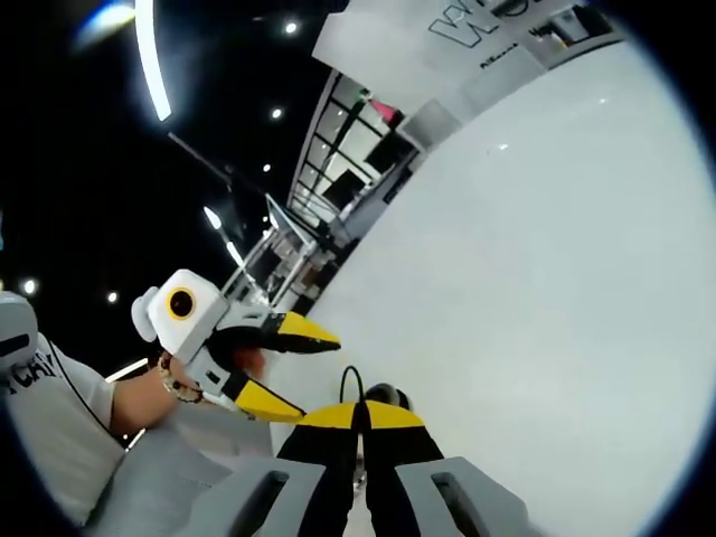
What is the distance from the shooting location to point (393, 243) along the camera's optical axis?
0.446 m

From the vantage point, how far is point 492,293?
0.153 m

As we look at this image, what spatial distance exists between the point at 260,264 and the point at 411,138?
3.006m

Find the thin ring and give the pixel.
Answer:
(345, 384)

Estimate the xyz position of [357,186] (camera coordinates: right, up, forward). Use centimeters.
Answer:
(-4.3, 129.4, 285.5)

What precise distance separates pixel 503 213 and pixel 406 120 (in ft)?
5.403

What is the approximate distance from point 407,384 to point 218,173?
0.691 m

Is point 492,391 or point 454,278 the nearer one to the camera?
point 492,391

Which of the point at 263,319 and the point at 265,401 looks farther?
the point at 263,319

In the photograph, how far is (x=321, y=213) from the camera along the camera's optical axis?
5312mm

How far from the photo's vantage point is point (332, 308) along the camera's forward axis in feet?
1.595

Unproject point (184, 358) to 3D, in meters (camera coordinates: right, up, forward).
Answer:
(-0.152, -0.062, 0.155)

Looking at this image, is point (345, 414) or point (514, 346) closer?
point (345, 414)

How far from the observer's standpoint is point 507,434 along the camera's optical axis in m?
0.080

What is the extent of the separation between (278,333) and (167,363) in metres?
0.160

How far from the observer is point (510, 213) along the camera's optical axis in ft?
0.621

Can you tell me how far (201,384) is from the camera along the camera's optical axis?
0.148 metres

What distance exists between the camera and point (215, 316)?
187 millimetres
